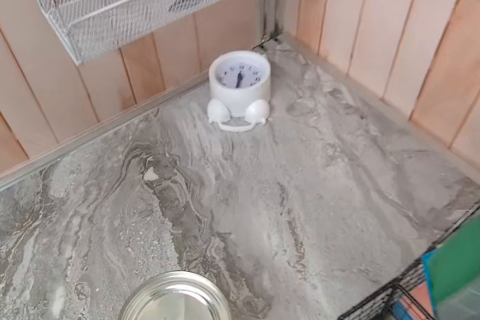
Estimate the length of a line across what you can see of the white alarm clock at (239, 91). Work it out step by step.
Actual span ≈ 8.2 cm
Edge pixels: (210, 91), (270, 91)
Span in the image = 270 - 210 = 60 px
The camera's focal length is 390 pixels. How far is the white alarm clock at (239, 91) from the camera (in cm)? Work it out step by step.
Depth = focal length * actual span / span in the image = 390 * 8.2 / 60 = 53.3 cm
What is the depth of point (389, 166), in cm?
48.6
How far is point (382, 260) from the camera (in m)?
0.42
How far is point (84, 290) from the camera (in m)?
0.43
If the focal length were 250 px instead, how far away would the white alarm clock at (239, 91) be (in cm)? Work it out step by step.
Depth = focal length * actual span / span in the image = 250 * 8.2 / 60 = 34.2 cm
